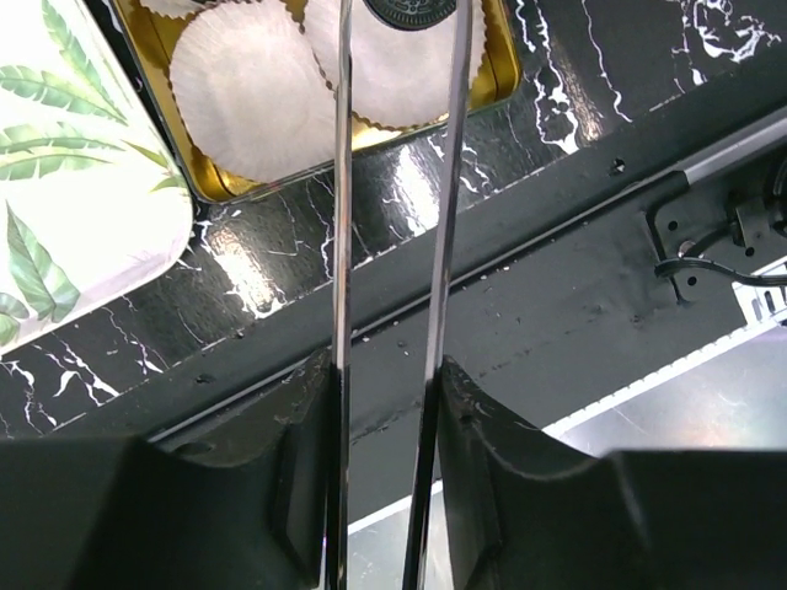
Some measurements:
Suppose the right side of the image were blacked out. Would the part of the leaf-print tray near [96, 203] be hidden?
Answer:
no
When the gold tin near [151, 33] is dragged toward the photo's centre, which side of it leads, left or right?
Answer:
right
